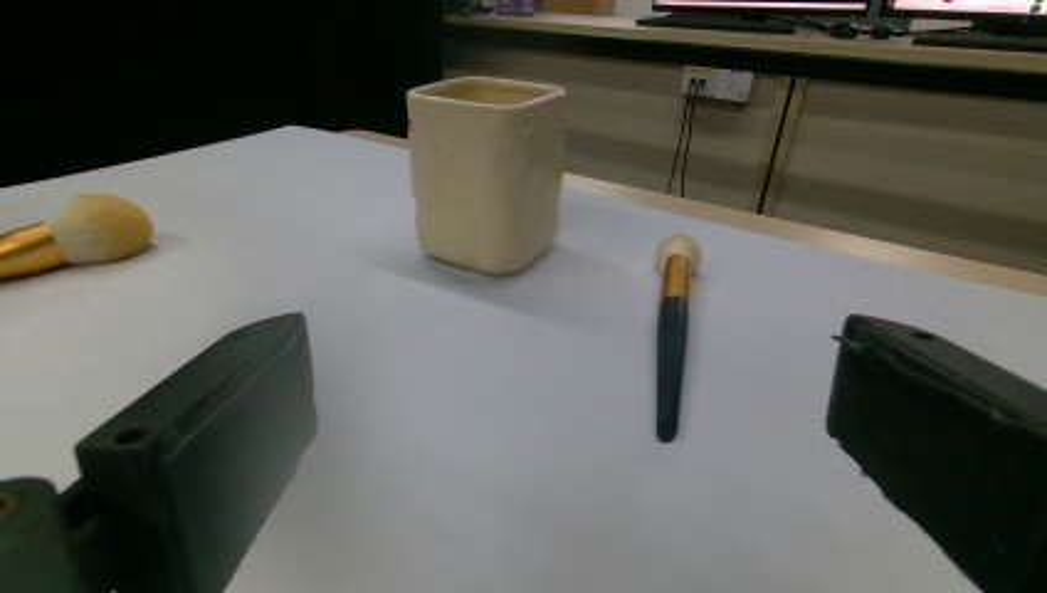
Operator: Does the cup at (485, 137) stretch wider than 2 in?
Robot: yep
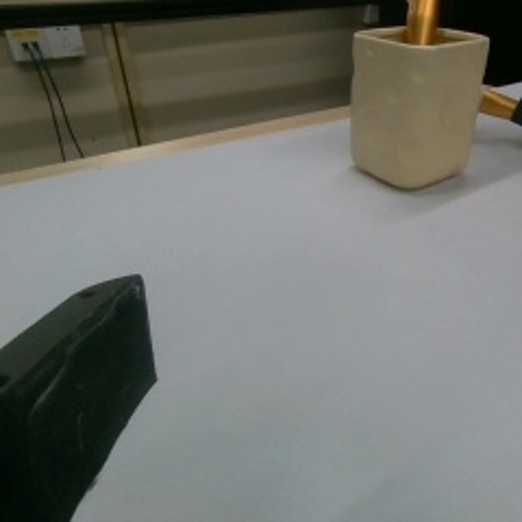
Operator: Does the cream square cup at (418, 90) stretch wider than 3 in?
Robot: yep
